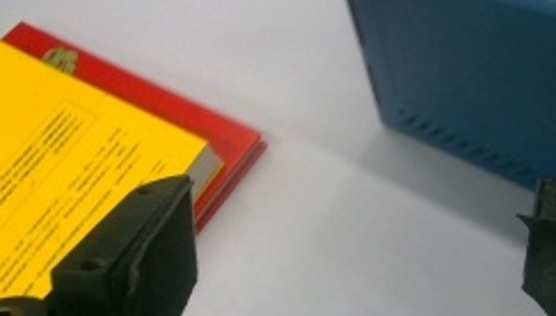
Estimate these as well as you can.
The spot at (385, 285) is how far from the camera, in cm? 18.6 cm
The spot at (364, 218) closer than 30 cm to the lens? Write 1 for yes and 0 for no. 1
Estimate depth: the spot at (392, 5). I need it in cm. 15.6 cm
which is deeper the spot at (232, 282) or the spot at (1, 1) the spot at (1, 1)
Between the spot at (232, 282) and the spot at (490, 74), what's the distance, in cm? 13.0 cm
